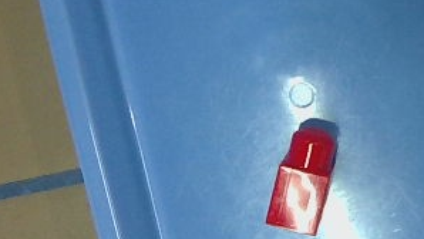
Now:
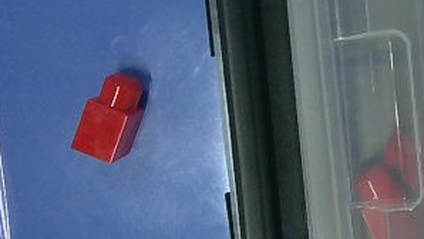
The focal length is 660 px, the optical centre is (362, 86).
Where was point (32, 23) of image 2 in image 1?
[192, 81]
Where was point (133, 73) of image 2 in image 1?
[320, 125]
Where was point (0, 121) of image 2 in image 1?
[168, 201]
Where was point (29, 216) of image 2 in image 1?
out of view
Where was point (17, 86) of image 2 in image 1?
[183, 156]
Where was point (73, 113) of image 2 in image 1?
[251, 179]
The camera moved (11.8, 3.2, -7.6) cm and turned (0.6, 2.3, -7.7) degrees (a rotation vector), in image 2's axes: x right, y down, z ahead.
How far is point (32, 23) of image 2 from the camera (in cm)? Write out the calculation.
In image 1: (192, 81)
Lens distortion: small
Corrected for the turn = (192, 81) rotated by (-0.6, -2.3, 7.7) degrees = (165, 63)
Parallax in x = 165 - 32 = 133 px
Pixels from centre = 165 - 362 = -197 px
Depth = (focal length * move right - pixels from centre * move ahead) / parallax = (660 * 11.8 - (-197) * (-7.6)) / 133 = (7788 - 1497.2) / 133 = 6290.8 / 133 = 47.3 cm
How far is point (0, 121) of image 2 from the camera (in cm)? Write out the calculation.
In image 1: (168, 201)
Lens distortion: small
Corrected for the turn = (168, 201) rotated by (-0.6, -2.3, 7.7) degrees = (124, 180)
Parallax in x = 124 - 0 = 124 px
Pixels from centre = 124 - 362 = -238 px
Depth = (focal length * move right - pixels from centre * move ahead) / parallax = (660 * 11.8 - (-238) * (-7.6)) / 124 = (7788 - 1808.8) / 124 = 5979.2 / 124 = 48.2 cm
